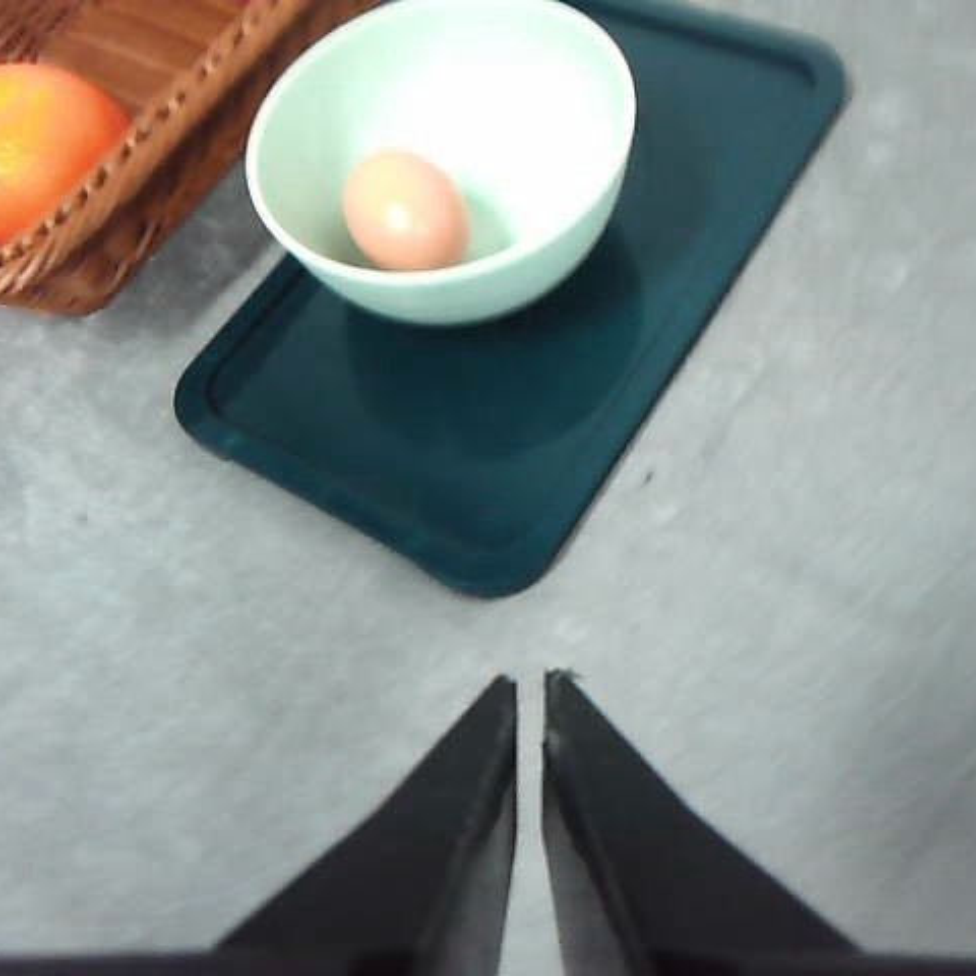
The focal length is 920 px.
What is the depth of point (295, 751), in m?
0.287
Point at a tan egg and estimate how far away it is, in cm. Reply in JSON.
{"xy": [403, 208], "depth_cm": 31.5}
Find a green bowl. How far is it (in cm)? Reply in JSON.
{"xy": [513, 92], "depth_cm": 34.8}
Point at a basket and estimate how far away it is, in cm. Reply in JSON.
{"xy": [206, 80], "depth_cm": 34.3}
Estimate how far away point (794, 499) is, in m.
0.302
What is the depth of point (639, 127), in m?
0.379
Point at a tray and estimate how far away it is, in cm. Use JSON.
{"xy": [462, 446], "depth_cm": 32.4}
